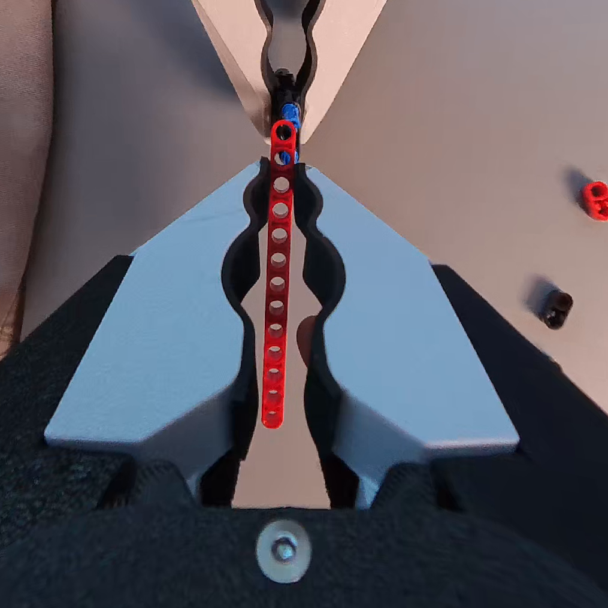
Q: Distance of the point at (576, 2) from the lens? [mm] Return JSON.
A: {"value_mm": 180}
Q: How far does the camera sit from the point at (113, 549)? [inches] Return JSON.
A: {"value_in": 2.2}
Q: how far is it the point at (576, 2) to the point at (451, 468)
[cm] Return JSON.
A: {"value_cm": 20.5}
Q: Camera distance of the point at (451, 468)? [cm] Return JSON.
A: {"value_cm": 6.7}
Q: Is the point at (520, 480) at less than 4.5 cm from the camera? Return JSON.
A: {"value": false}
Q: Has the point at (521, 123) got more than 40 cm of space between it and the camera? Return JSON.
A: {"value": false}
